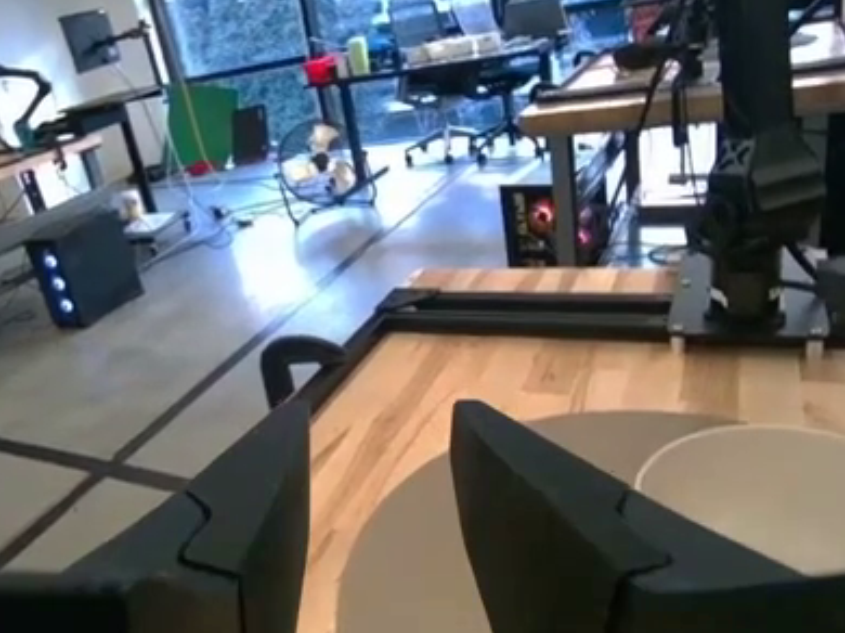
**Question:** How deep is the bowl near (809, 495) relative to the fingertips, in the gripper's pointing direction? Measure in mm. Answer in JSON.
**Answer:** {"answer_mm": 229}

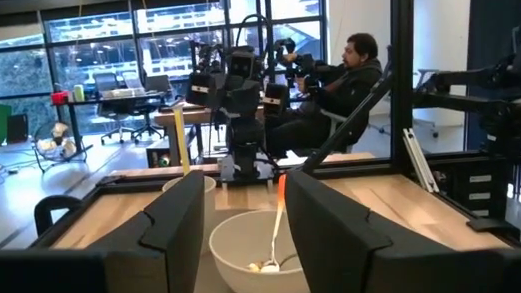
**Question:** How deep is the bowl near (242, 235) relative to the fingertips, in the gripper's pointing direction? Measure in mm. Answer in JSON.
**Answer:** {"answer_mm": 291}

